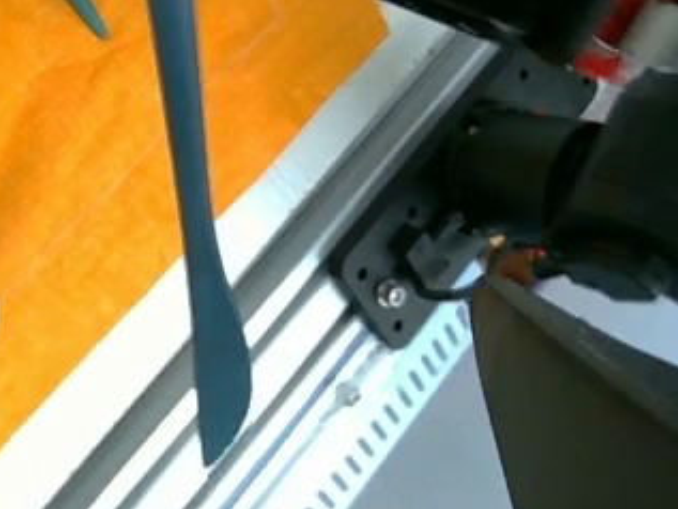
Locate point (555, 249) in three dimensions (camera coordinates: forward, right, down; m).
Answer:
(0.360, 0.088, -0.003)

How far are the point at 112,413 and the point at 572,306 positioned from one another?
12.10 inches

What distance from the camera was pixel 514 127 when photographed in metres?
0.397

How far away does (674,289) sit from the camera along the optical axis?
0.347 metres

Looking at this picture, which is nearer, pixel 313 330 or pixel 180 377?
pixel 180 377

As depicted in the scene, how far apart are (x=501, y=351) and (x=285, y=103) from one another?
0.233m

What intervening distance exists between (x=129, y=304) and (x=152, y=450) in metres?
0.068

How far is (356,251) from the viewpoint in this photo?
1.288 feet

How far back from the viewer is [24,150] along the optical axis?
0.924 feet

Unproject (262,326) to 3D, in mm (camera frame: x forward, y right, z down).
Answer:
(376, -35, 32)

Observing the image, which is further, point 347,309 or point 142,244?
point 347,309

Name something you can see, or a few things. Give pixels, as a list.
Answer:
- teal knife (180, 167)

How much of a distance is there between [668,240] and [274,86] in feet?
0.531

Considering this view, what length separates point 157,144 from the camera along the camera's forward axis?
31.5 centimetres

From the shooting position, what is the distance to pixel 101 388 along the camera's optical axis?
13.00 inches

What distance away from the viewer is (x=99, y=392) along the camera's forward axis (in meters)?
0.330

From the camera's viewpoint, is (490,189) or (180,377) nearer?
(180,377)

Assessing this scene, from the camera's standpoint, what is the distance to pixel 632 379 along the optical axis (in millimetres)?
101
